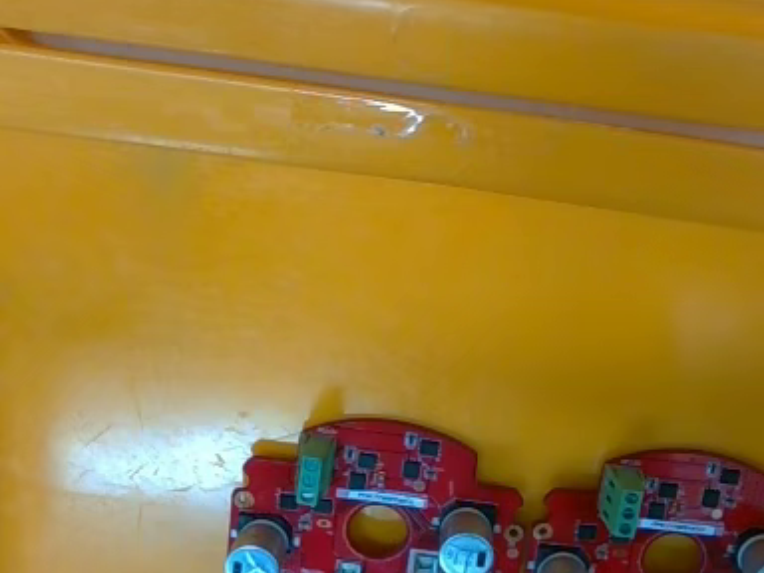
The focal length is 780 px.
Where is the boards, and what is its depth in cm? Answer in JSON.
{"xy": [377, 546], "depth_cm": 24.8}
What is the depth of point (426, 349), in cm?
22.6
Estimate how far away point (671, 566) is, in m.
0.247
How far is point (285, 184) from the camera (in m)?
0.208
